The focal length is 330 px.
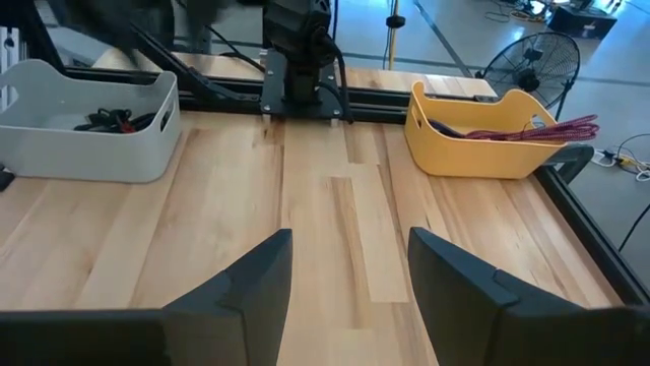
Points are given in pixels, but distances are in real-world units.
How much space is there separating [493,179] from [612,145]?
234.5 cm

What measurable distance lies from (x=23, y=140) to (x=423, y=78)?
2.085ft

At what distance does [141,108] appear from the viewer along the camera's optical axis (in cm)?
45.4

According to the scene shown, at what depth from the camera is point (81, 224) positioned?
1.152ft

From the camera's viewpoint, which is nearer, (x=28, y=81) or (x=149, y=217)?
(x=149, y=217)

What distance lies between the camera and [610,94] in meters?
2.639

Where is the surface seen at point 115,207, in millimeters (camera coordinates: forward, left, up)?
(370, 235, -26)

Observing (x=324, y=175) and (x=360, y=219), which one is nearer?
(x=360, y=219)

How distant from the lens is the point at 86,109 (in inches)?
17.85

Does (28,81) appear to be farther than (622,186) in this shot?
No

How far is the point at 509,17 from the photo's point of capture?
364.3 cm

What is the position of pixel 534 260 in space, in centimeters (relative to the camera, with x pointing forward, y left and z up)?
(38.9, -25.4, -9.1)

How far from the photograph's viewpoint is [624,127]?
2.303 m

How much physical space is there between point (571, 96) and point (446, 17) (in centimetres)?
150.0

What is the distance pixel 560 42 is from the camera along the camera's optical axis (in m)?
1.818

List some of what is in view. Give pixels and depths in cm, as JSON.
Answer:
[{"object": "grey bin", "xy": [70, 142], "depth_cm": 34.2}]

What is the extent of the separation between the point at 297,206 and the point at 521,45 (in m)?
2.027

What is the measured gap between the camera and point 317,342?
297 mm
